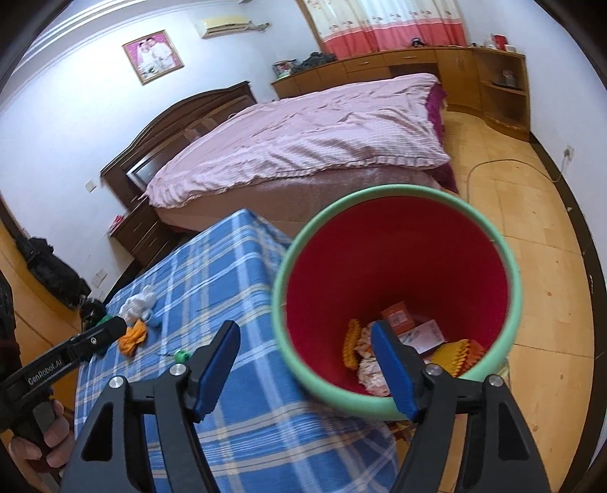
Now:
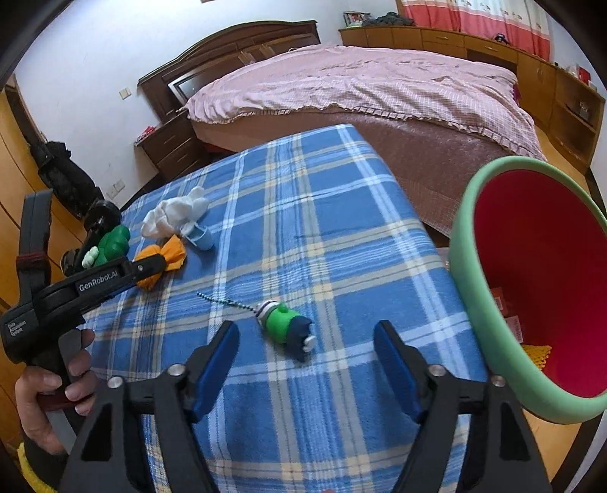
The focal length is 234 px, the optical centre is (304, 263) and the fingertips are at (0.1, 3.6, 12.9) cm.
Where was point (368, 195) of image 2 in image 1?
[236, 273]
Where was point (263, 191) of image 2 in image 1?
[185, 282]
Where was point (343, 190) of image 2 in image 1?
[224, 273]
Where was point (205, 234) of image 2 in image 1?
[152, 317]
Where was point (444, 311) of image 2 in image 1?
[261, 340]
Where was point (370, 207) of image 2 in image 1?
[235, 282]
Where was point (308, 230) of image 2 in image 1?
[203, 305]
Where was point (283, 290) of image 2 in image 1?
[189, 343]
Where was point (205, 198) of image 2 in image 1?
[153, 293]
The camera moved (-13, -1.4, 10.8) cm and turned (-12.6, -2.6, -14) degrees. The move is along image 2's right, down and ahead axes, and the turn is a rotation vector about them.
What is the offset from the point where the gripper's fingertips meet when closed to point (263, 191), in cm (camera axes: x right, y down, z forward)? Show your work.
Match in image 1: (185, 282)
Lens distortion: too large to triangulate
Estimated depth ≈ 24.6 cm
Right of the camera ≈ -4.5 cm
Down from the camera ≈ -7.9 cm
Offset = (right, down, depth) - fingertips = (-4.5, -7.9, 24.6) - (0.1, 3.6, 12.9) = (-4.6, -11.5, 11.7) cm
Is that point where the fingertips would close? no
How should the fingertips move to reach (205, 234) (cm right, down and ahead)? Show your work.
Match in image 1: (152, 317)
Lens distortion: too large to triangulate
Estimated depth ≈ 20.2 cm
Right of the camera ≈ -9.2 cm
Down from the camera ≈ -2.7 cm
Offset = (right, down, depth) - fingertips = (-9.2, -2.7, 20.2) - (0.1, 3.6, 12.9) = (-9.3, -6.3, 7.3) cm
Is that point where the fingertips would close? no
